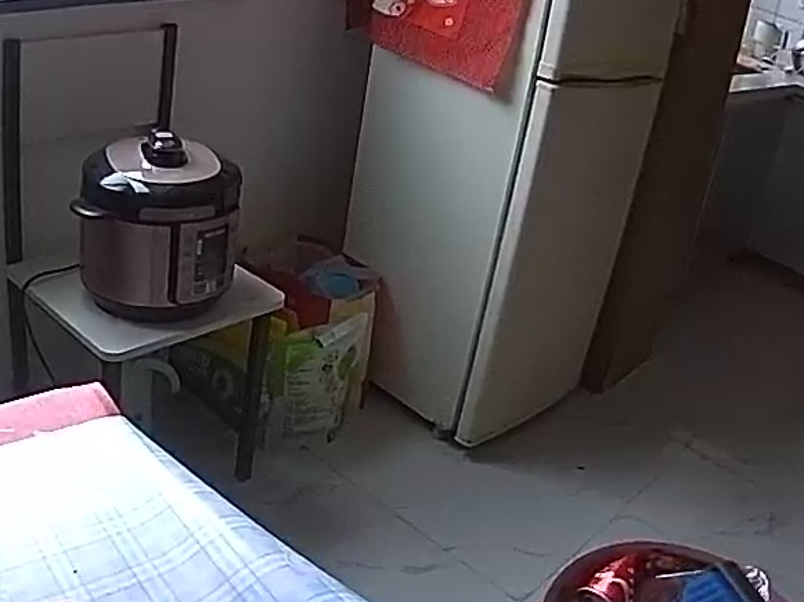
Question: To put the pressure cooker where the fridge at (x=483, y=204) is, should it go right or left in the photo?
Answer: right

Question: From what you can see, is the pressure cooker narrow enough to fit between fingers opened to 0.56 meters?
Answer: Yes.

